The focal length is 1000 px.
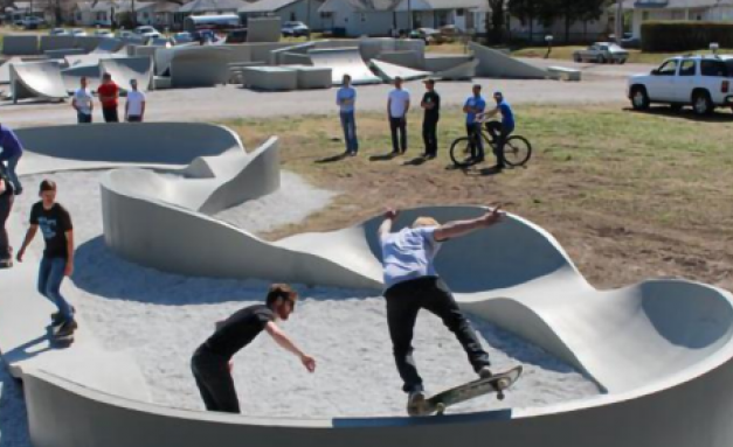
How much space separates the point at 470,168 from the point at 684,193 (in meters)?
4.31

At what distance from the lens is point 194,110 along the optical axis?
3015cm

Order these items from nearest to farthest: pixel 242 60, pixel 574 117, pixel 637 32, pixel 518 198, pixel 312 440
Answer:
pixel 312 440, pixel 518 198, pixel 574 117, pixel 242 60, pixel 637 32

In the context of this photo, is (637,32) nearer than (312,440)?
No

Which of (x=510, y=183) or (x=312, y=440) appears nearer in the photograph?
(x=312, y=440)

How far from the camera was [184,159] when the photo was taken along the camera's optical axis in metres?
21.1

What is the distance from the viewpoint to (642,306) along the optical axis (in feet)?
32.2

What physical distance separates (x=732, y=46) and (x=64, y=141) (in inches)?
1826

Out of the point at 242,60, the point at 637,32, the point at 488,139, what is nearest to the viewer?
the point at 488,139

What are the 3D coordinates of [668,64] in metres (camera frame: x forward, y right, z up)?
(27.55, 8.20, 4.32)

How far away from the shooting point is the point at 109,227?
1405 centimetres

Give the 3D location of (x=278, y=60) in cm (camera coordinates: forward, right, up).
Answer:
(4166, -365, 680)

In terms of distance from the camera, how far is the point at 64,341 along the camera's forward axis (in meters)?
9.95

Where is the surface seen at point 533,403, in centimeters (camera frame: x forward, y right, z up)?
(878, 146, -157)

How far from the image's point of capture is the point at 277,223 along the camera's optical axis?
1606cm

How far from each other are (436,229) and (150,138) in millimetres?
15263

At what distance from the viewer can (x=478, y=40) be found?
71.8 meters

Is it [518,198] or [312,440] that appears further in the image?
[518,198]

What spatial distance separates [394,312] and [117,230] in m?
7.59

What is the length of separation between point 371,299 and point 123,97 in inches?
941

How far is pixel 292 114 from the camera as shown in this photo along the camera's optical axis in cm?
2835

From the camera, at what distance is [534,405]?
871 cm

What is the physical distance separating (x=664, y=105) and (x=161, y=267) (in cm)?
1963
